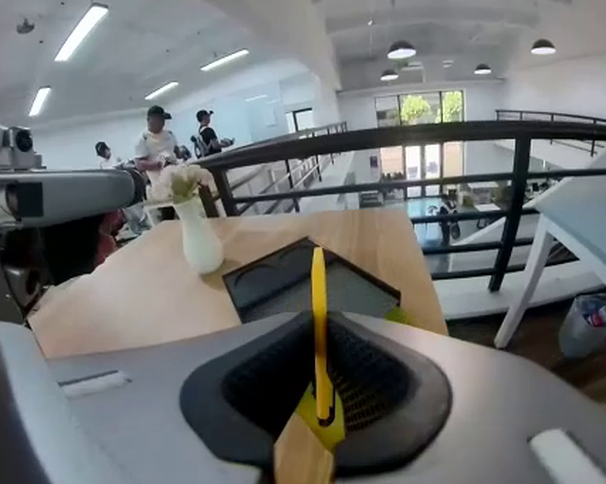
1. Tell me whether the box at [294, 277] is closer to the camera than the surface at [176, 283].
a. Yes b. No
a. Yes
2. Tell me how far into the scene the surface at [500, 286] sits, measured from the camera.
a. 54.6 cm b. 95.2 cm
b. 95.2 cm
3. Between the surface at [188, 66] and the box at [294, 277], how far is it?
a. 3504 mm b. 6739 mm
b. 6739 mm
